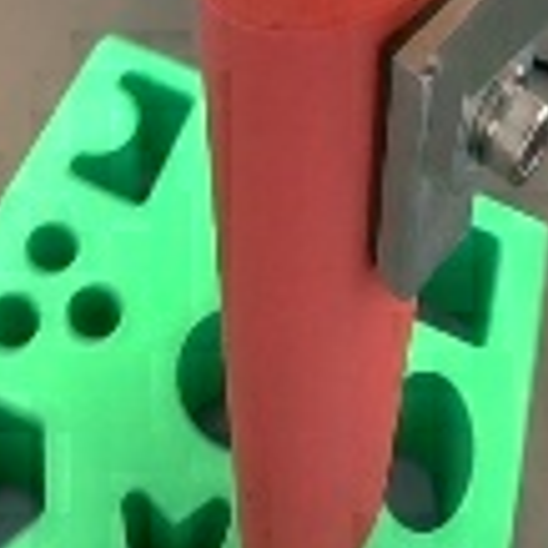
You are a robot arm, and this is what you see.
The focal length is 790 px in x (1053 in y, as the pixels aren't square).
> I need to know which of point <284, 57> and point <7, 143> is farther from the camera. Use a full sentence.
As for point <284, 57> and point <7, 143>, the farther away is point <7, 143>.
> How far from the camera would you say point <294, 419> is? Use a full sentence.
The distance from the camera to point <294, 419> comes out to 19 cm.
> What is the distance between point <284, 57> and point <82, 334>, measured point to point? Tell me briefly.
Point <284, 57> and point <82, 334> sit about 23 cm from each other.
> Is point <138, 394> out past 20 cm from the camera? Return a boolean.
true
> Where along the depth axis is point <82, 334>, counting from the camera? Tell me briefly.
The distance between the lens and point <82, 334> is 33 cm.
